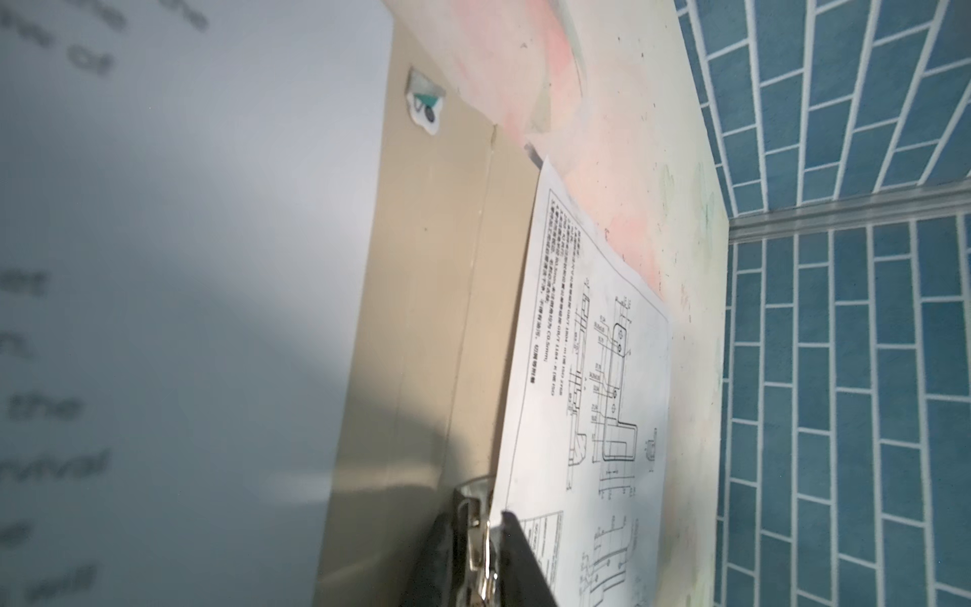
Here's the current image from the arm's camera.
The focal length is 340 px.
### Gripper needs to face the small torn sticker near (426, 107). What's the shift across and up/down? In millimetres, please.
11 left; 96 up

### The metal clip near (476, 524) or the folder near (436, 314): which one is nearer the fingertips?
metal clip

### What's the forward offset of the small torn sticker near (426, 107) from the fingertips along the tool axis? In millimetres, please. Digits only.
45

